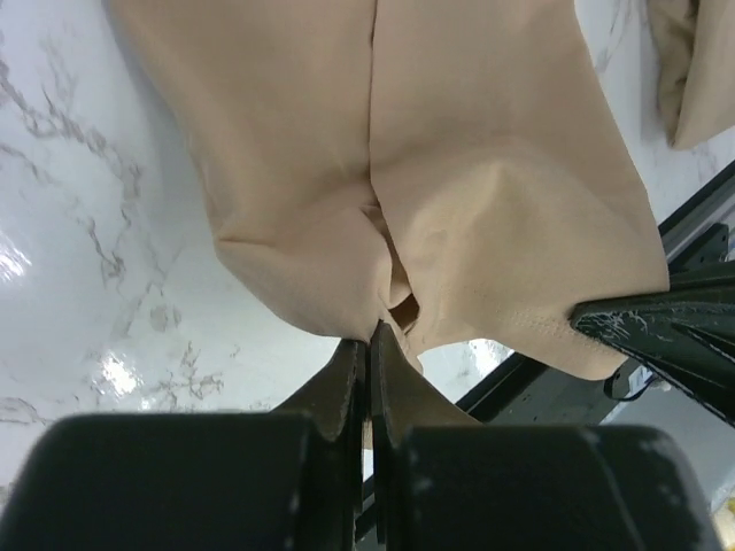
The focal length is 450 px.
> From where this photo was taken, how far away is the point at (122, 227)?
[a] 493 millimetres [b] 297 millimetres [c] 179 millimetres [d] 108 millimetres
[c] 179 millimetres
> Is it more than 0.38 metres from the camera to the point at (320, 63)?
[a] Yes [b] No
[b] No
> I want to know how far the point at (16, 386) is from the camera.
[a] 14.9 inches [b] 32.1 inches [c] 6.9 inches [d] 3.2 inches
[c] 6.9 inches
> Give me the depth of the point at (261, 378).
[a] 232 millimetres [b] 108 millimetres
[a] 232 millimetres
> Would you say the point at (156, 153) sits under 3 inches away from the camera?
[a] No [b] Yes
[a] No
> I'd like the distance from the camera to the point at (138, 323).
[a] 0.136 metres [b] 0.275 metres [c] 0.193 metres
[c] 0.193 metres
